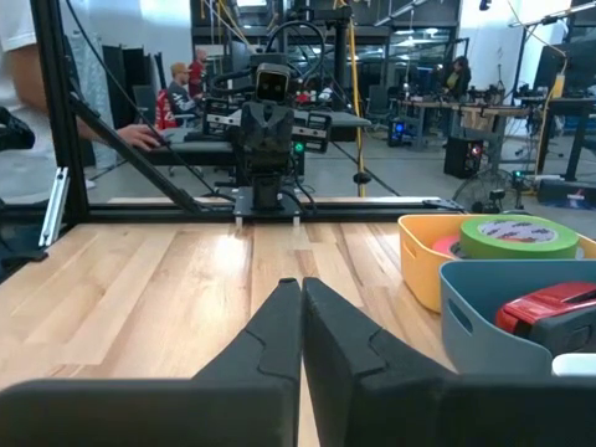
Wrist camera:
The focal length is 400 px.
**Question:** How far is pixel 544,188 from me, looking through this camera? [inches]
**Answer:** approximately 164.7 inches

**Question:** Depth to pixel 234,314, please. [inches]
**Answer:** approximately 18.0 inches

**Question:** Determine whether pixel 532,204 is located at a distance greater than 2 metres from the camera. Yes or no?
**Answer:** yes

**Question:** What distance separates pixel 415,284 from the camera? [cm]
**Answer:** approximately 49.3 centimetres

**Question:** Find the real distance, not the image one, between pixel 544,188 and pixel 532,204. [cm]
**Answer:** approximately 22.5 centimetres

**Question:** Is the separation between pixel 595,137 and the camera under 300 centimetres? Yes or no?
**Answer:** no

